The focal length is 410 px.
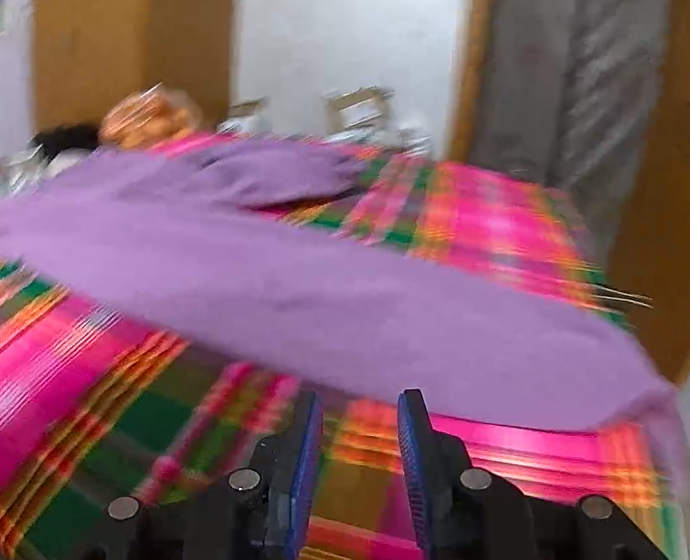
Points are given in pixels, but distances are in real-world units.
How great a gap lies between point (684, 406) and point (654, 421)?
118.8 centimetres

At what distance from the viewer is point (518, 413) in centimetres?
19.9

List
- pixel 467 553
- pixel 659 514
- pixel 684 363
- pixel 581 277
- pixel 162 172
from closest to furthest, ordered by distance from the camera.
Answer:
pixel 467 553, pixel 659 514, pixel 581 277, pixel 162 172, pixel 684 363

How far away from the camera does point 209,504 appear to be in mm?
66

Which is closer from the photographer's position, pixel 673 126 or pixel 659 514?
pixel 659 514

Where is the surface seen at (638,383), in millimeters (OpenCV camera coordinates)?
(196, 68, 211)

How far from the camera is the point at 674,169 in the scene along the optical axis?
0.975 metres

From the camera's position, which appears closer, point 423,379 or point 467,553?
point 467,553

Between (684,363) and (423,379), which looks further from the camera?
(684,363)

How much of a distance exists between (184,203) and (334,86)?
129.8 cm

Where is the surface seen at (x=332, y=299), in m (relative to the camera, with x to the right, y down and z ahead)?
(-0.008, 0.013, 0.274)

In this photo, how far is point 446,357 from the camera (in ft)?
0.771

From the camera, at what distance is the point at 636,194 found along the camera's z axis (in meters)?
1.351

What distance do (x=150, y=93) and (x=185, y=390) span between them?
108.3cm

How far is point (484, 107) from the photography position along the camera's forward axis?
156.0 cm

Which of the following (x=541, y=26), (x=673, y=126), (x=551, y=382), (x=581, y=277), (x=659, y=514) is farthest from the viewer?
(x=541, y=26)

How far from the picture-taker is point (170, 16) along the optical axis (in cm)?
109.6

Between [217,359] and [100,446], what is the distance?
0.288 ft

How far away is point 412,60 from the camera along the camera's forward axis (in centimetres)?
134.4

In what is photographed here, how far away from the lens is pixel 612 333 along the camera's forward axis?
0.256 meters

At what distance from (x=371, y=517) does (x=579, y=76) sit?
1.843 m

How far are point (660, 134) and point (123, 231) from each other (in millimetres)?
1701

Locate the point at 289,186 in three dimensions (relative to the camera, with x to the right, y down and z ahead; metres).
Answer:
(-0.064, -0.108, 0.453)
